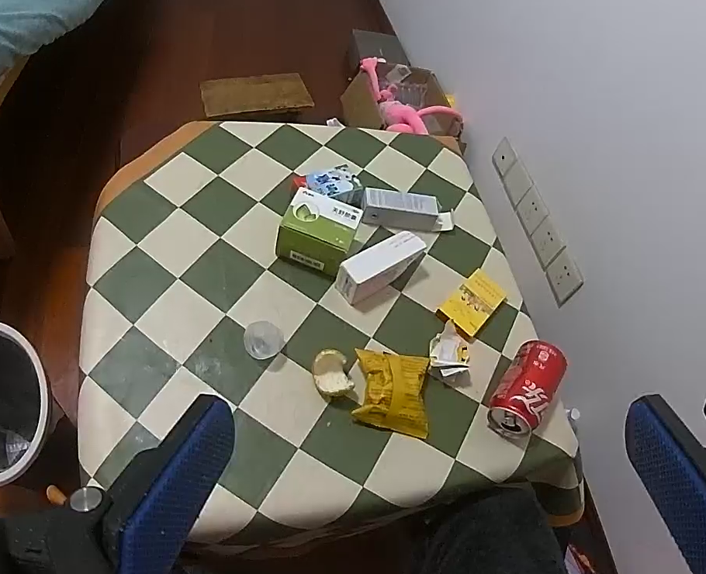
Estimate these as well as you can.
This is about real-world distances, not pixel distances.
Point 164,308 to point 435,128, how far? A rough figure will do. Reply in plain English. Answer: It's about 96 centimetres.
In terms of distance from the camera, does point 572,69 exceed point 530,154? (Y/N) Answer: N
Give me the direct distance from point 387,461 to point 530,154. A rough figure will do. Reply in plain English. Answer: Looks like 81 centimetres.
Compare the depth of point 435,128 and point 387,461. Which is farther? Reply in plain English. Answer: Probably point 435,128.
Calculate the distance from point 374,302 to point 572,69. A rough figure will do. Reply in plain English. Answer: I get 69 centimetres.
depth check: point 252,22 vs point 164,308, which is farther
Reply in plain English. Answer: Point 252,22 is the farther one.
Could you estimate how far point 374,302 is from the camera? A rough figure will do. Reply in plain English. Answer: Point 374,302 sits about 58 centimetres away.
